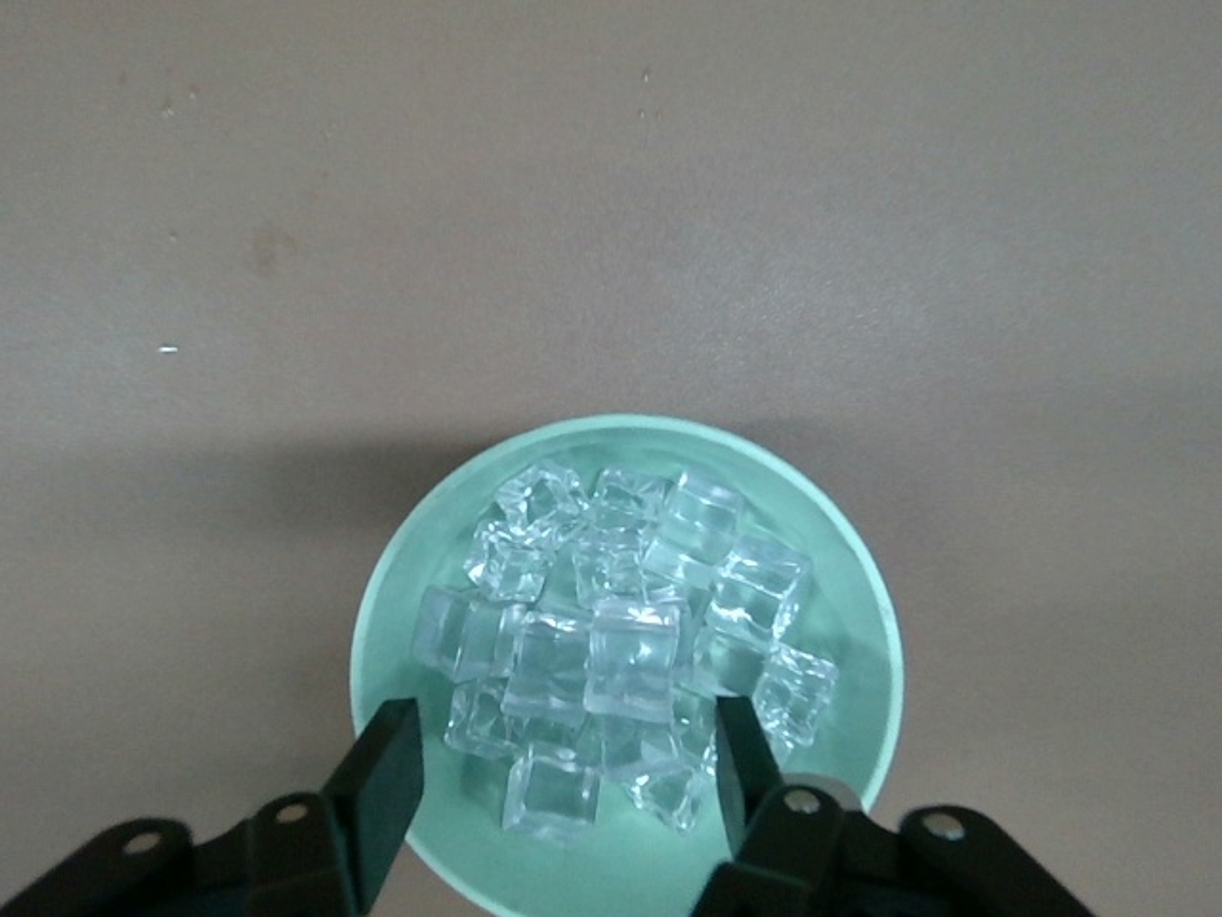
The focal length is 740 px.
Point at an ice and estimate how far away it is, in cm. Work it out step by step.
Position in the image: (760, 577)
Endpoints: (738, 635), (774, 543)
Span in pixels = √((774 - 738)² + (635 - 543)²) = 99 px
True span ≈ 2.9 cm
Distance = focal length × true span / span in pixels = 740 × 2.9 / 99 = 21.7 cm
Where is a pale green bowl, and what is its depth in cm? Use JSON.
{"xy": [631, 868], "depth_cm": 20.5}
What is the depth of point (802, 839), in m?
0.10
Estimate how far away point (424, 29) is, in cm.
21.7
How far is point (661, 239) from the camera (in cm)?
22.1
